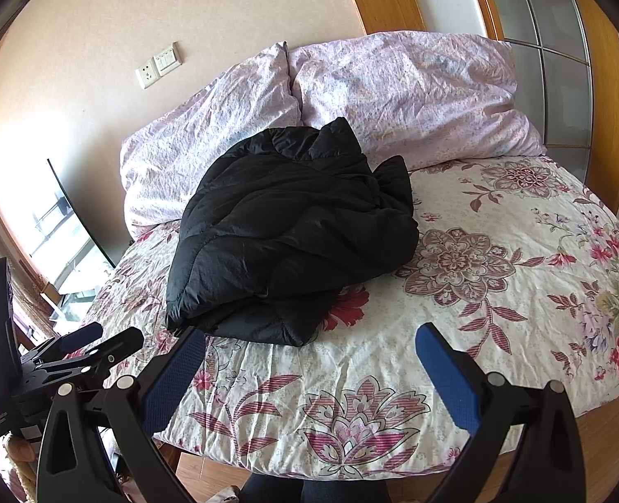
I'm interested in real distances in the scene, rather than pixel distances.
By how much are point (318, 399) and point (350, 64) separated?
0.591m

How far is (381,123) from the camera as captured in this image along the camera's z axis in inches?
17.77

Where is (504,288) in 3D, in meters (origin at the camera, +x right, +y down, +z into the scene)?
(0.214, 0.040, 0.216)

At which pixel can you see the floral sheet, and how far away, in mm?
(497, 282), 225 mm

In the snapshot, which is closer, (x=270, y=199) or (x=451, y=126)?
(x=270, y=199)

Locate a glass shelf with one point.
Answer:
(64, 242)

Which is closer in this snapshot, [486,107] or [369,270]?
[369,270]

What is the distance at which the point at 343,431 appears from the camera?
0.560 feet

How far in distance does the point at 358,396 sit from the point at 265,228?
0.603ft

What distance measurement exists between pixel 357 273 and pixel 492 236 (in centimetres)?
20.3

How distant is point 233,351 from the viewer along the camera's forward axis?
0.865 feet

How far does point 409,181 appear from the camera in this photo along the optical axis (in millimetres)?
363

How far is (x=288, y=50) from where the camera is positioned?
1.634 feet

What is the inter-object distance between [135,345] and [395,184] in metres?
0.373

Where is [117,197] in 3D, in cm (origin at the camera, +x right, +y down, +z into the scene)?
(-83.7, -24.0, 85.3)

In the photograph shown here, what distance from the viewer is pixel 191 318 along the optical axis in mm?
249

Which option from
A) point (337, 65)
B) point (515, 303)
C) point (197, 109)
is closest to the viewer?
point (515, 303)

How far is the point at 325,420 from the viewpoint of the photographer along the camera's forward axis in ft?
0.600

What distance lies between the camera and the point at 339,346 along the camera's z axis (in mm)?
236
